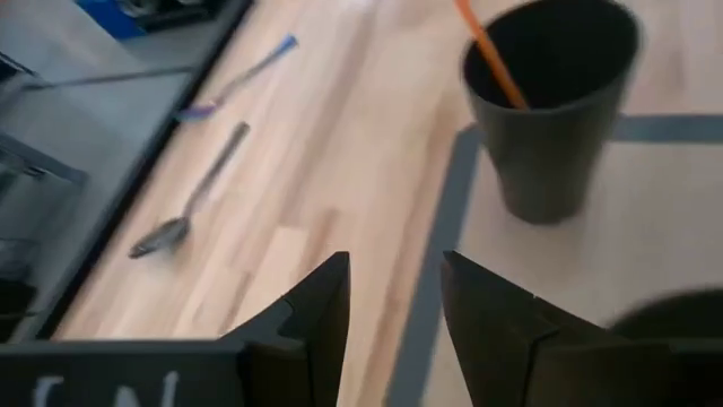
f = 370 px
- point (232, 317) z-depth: 34.3 centimeters
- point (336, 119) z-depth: 41.8 centimeters
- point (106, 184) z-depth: 245.4 centimeters
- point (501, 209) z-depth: 29.0 centimeters
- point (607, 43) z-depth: 18.3 centimeters
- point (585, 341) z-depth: 5.8 centimeters
